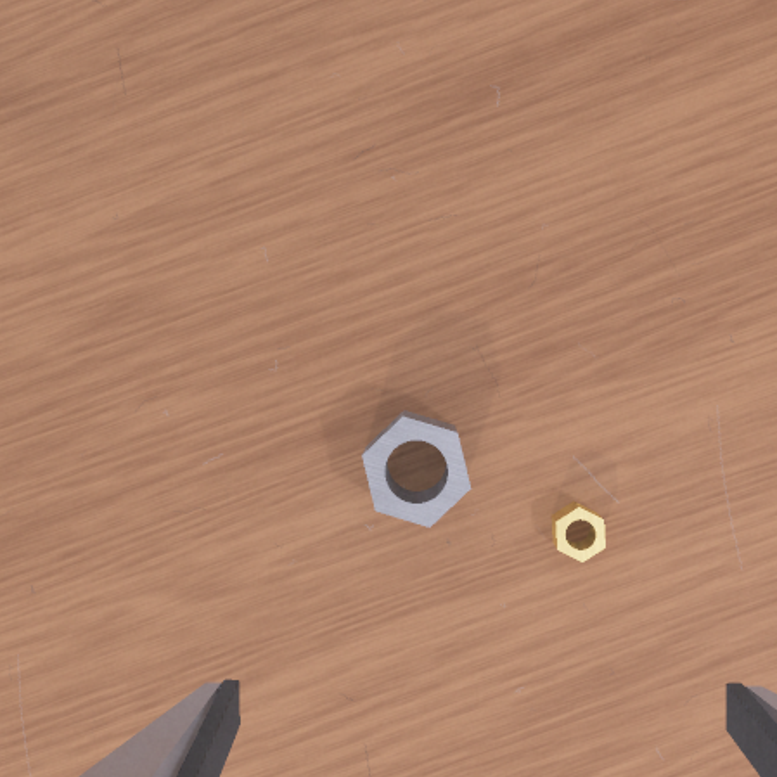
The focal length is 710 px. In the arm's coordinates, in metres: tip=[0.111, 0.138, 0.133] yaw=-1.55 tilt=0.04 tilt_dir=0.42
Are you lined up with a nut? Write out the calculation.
Nut: pixel (409, 499)
Spot straight below the gripper: (447, 491)
Gap right in the image ≈ -0.013 m
Gap up in the image ≈ -0.004 m
Image right, in the arm's axes = (cos(yaw), sin(yaw)) = (cos(-1.55), sin(-1.55)) = (0.021, -1.000)
Image up, in the arm's axes = (-sin(yaw), cos(yaw)) = (1.000, 0.021)
Move = gap right × image right + gap up × image up = -0.013 × (0.021, -1.000) + (-0.004) × (1.000, 0.021) = (-0.004, 0.013) m
Target = tip + move = (0.111, 0.138) + (-0.004, 0.013) = (0.107, 0.151) m
Length of the move = √((-0.004)² + 0.013²) = 0.014 m
Lined up (within 0.02 m)? 0.014 < 0.02, so yes
